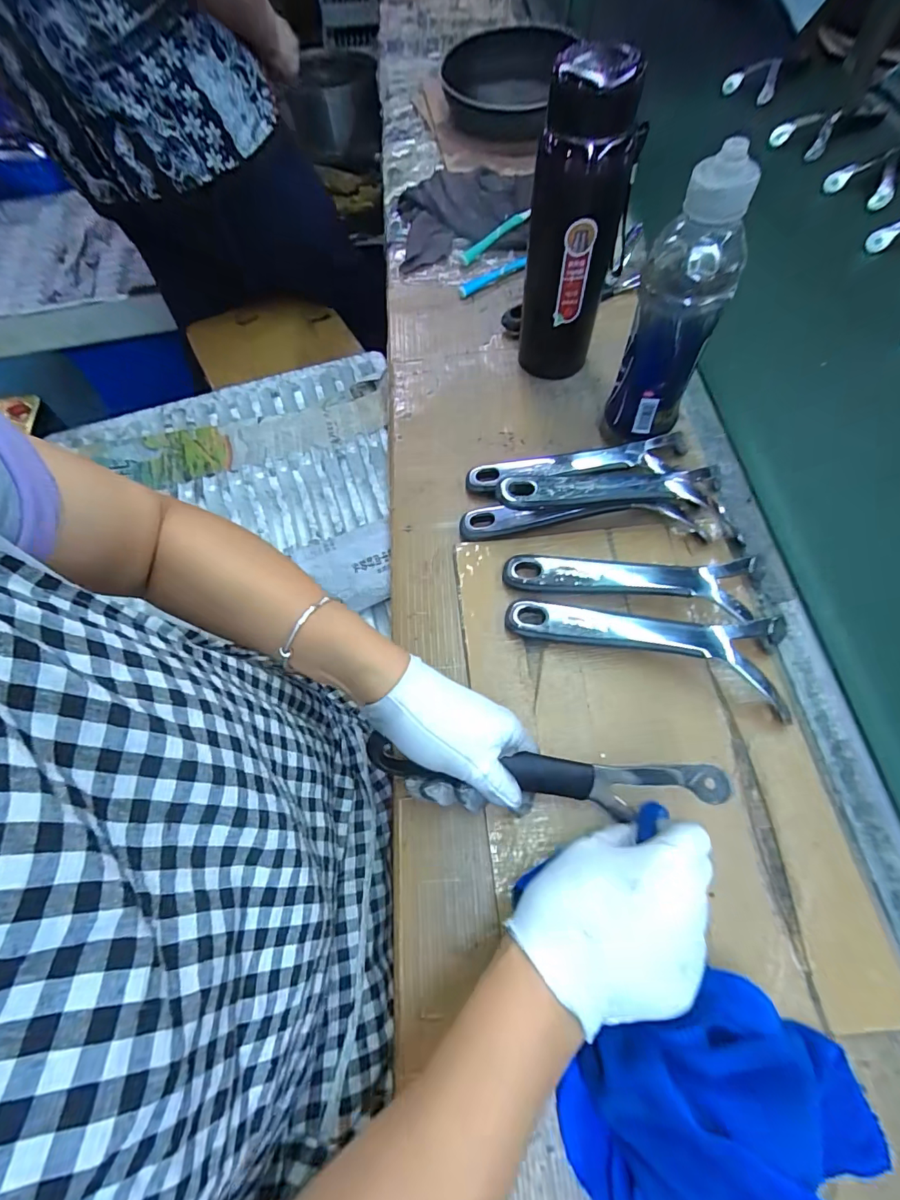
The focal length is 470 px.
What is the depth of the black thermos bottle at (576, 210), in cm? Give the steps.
Endpoints: (610, 41), (547, 380)
Actual size: about 32.3 cm
Size in the image = sqrt((610 - 547)^2 + (380 - 41)^2) = 345 px
Depth = focal length * actual size / size in the image = 470 * 32.3 / 345 = 44.0 cm
